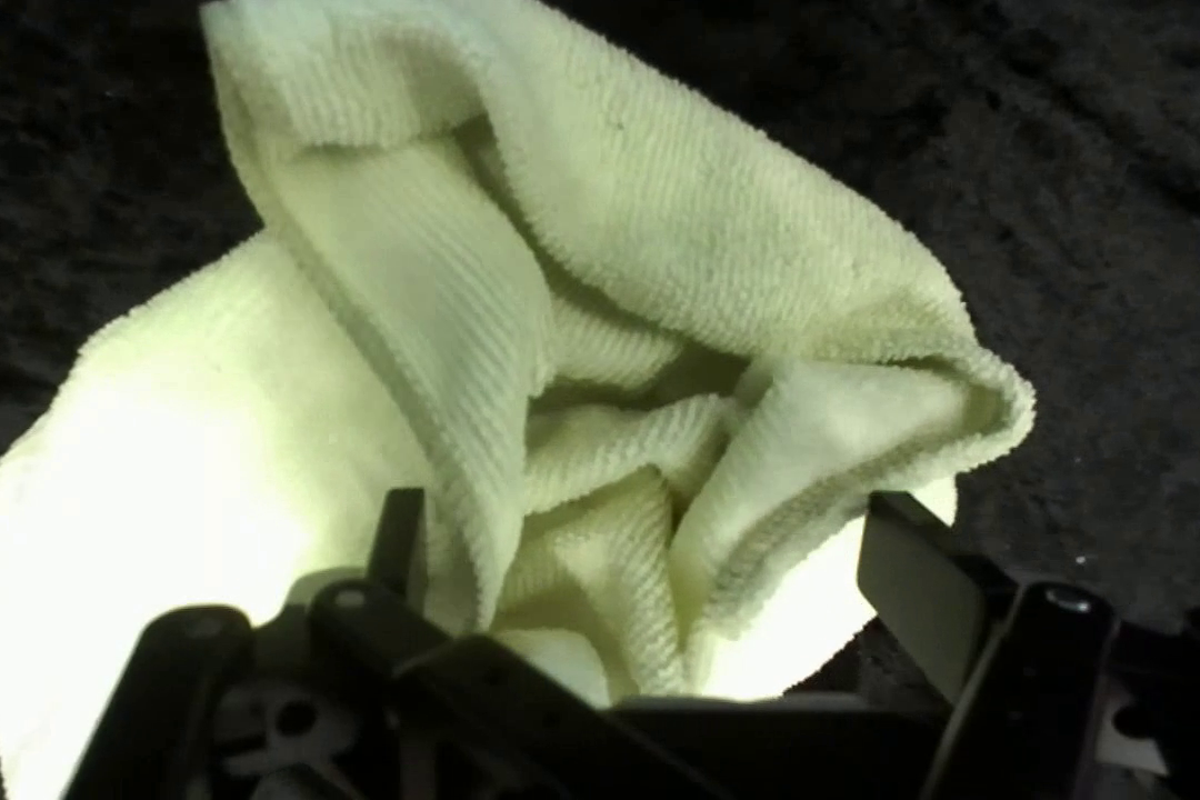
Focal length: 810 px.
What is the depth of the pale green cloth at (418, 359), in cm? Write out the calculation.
True size ≈ 18.7 cm
Opposite edges: (46, 413), (951, 283)
Size in pixels = √((951 − 46)² + (413 − 283)²) = 914 px
Depth = focal length × true size / size in pixels = 810 × 18.7 / 914 = 16.6 cm
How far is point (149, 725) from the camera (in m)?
0.09
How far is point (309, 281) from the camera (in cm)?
15.5
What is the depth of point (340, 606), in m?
0.11
